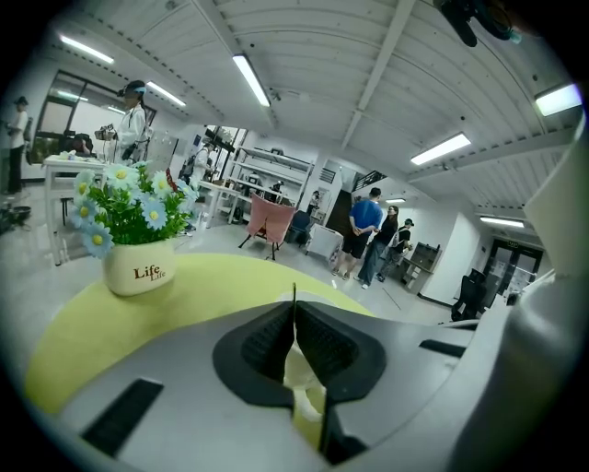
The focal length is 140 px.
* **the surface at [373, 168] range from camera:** 337 centimetres
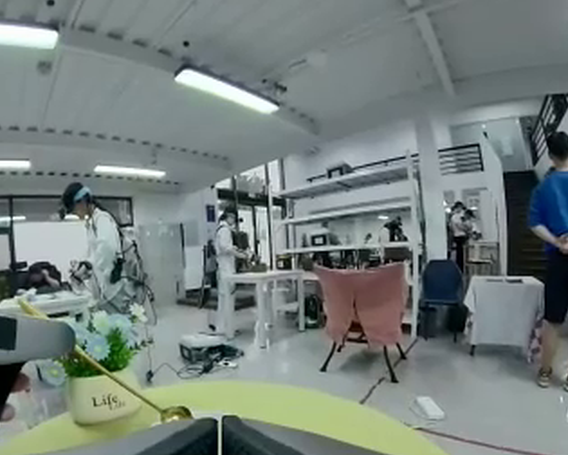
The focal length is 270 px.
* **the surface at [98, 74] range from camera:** 229 centimetres
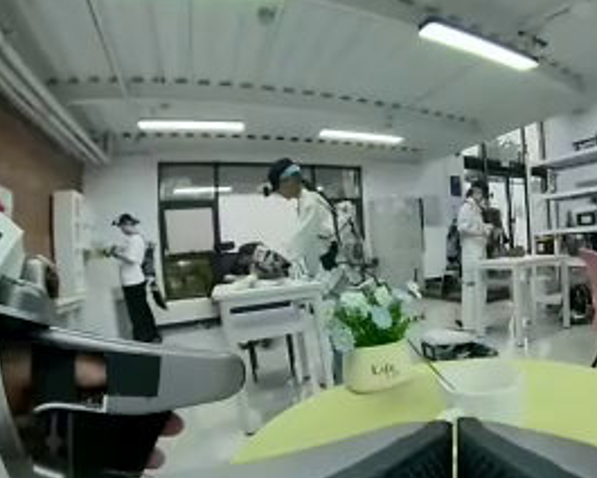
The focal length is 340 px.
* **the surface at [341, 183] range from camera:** 560 centimetres
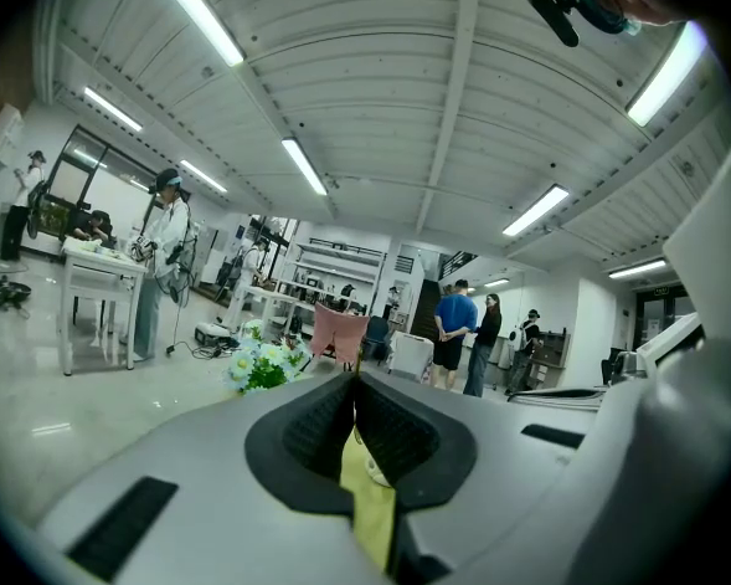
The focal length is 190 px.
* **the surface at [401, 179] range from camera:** 263 centimetres
